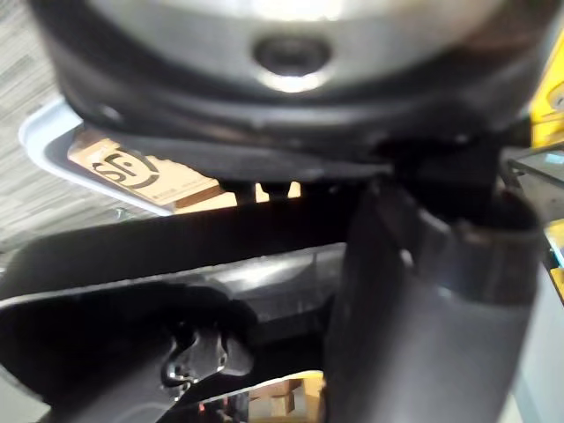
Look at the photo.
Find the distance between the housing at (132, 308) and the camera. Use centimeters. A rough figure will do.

Approximately 14 cm

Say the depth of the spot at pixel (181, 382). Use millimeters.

Approximately 127 mm

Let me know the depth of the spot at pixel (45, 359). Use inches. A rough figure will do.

Approximately 5 in

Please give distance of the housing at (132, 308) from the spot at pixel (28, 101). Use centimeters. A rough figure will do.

Approximately 126 cm

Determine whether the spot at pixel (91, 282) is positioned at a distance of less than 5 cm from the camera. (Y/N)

N

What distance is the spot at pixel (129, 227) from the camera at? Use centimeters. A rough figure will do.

Approximately 9 cm

